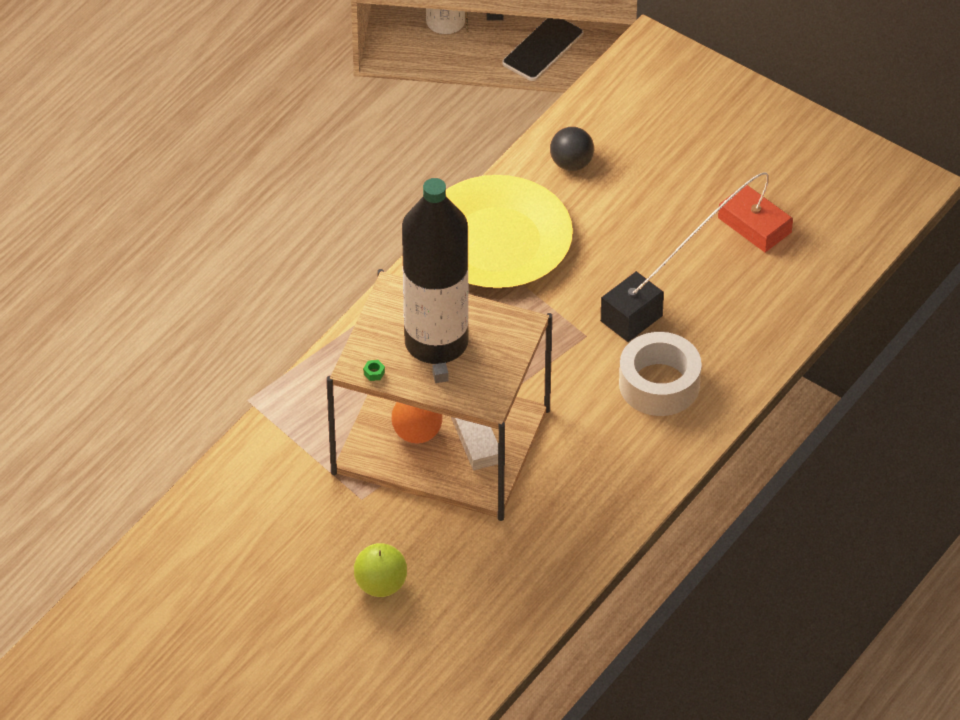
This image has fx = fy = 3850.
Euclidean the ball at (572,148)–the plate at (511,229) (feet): 0.5
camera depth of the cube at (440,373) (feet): 17.1
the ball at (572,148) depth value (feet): 18.7
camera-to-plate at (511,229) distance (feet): 18.6
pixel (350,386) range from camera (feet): 17.1
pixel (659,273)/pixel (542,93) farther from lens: pixel (542,93)
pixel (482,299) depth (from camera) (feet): 17.4
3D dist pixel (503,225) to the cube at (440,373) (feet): 1.7
